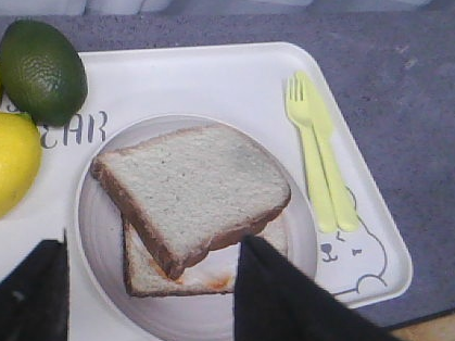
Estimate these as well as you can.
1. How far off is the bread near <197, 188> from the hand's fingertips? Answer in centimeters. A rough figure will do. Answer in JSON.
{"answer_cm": 28}
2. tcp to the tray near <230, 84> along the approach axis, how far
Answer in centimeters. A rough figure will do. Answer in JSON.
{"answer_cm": 41}
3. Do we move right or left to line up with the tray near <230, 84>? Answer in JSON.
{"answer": "right"}
